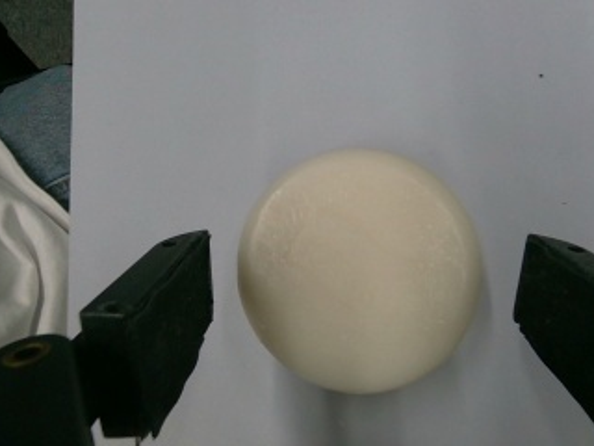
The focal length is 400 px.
So which is further, pixel (x=565, y=65) or pixel (x=8, y=210)?
Answer:
pixel (x=8, y=210)
Can the camera see the round cream soap right now? Write 1 for yes and 0 for no.
Answer:
1
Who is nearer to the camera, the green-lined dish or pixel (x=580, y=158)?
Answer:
Not found
